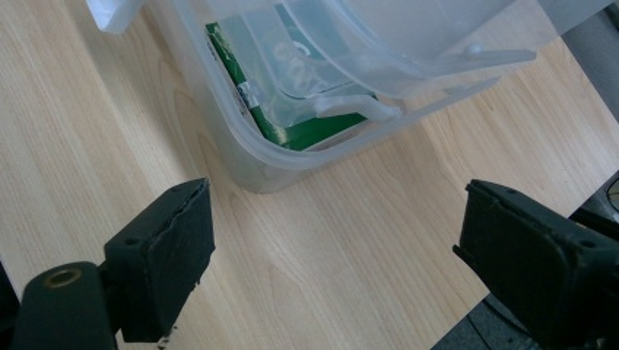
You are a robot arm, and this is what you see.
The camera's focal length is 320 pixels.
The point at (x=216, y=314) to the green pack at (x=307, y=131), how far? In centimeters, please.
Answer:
13.2
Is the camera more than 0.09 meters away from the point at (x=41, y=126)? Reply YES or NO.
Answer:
YES
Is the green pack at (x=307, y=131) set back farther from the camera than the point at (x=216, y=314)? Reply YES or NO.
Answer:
NO
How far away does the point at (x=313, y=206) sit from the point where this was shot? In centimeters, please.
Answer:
24.8
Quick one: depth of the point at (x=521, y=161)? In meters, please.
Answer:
0.332
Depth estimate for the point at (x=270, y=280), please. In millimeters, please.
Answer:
223
